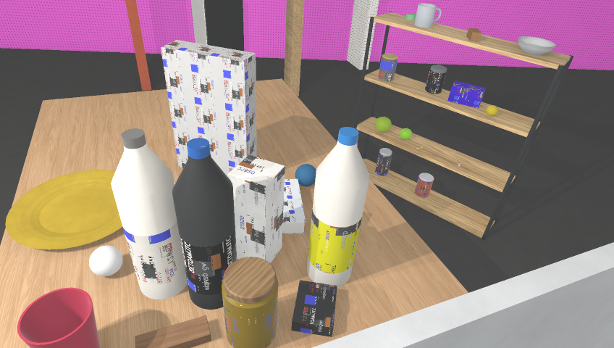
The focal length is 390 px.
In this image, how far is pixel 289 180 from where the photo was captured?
953 mm

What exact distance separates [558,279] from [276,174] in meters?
0.450

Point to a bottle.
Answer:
(337, 211)

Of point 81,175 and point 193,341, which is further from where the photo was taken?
point 81,175

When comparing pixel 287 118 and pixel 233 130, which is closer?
pixel 233 130

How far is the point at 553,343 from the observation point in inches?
15.10

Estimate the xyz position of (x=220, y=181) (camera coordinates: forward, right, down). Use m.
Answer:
(0.564, -0.125, 0.011)

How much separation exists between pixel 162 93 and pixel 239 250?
835 millimetres

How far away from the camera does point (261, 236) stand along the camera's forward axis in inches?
28.08

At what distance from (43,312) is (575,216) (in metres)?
2.248

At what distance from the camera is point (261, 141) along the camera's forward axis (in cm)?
115.8

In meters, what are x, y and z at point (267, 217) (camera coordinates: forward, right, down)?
(0.689, -0.069, 0.076)

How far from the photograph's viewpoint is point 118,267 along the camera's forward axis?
71.6cm

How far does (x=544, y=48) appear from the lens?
136.8 cm

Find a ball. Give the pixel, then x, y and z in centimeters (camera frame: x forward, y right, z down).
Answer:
[106, 260], at (69.7, -35.7, 15.4)

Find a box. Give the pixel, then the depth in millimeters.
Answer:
(314, 308), 668 millimeters

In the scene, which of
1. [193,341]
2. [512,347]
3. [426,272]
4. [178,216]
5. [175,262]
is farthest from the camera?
[426,272]

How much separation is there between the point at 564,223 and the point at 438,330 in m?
2.053

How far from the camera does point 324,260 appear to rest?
27.61 inches

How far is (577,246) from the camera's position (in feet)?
5.936
